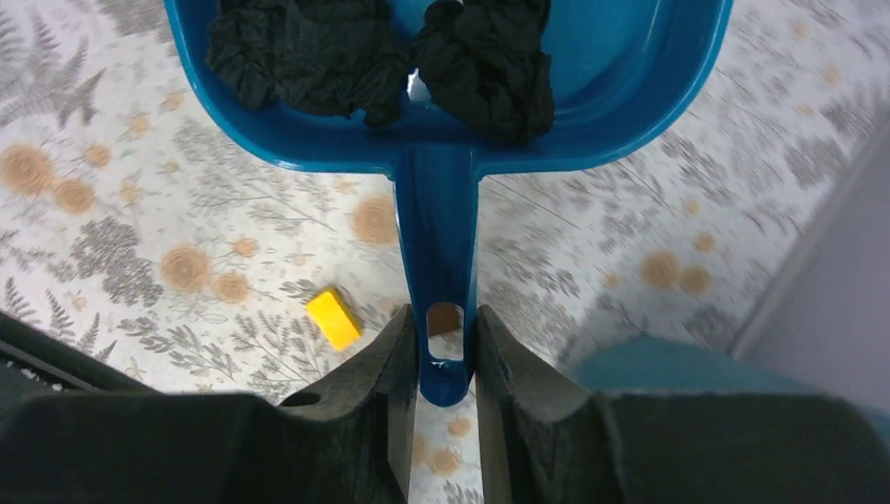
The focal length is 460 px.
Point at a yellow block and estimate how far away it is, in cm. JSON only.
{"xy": [329, 312], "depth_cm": 39.2}
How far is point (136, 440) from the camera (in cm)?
3.4
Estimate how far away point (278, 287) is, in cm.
40.8
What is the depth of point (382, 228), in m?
0.414
